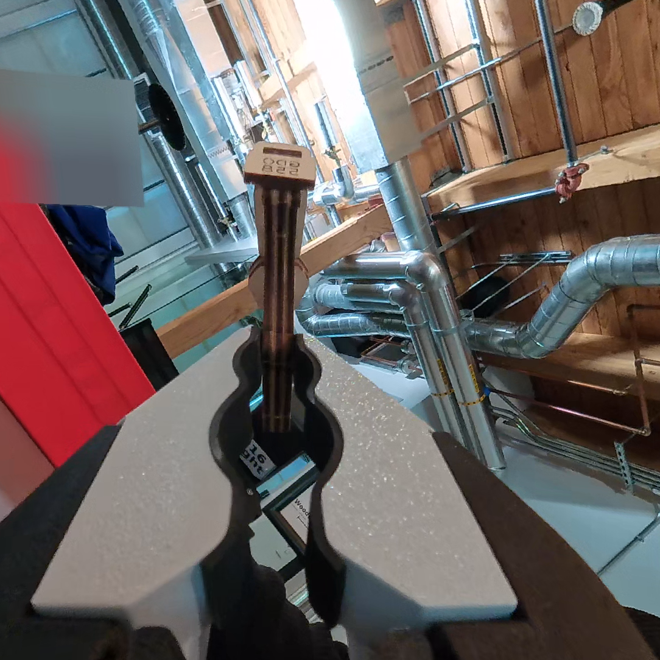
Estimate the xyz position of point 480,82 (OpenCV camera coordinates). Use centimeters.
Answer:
(86.4, -144.1, 321.4)

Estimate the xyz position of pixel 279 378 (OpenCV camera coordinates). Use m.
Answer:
(-0.015, 0.015, 0.140)

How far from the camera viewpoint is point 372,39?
274.9 centimetres

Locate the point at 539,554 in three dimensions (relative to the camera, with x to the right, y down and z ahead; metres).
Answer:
(0.030, 0.033, 0.071)

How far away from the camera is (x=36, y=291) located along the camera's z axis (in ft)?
1.174

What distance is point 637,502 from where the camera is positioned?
2996mm

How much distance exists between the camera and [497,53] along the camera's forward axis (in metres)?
3.047

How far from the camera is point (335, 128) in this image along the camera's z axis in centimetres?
345.0

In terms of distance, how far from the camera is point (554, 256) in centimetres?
327.3

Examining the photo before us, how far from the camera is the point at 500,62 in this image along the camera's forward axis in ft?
9.631

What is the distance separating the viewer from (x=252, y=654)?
33.2 centimetres

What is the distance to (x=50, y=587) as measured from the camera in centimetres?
5.9
